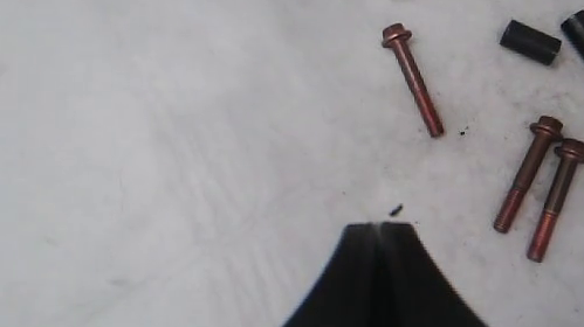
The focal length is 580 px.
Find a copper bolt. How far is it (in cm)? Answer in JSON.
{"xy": [545, 131], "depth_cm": 34.1}
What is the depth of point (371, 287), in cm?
9.0
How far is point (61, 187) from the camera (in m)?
0.320
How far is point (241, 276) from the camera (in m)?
0.312
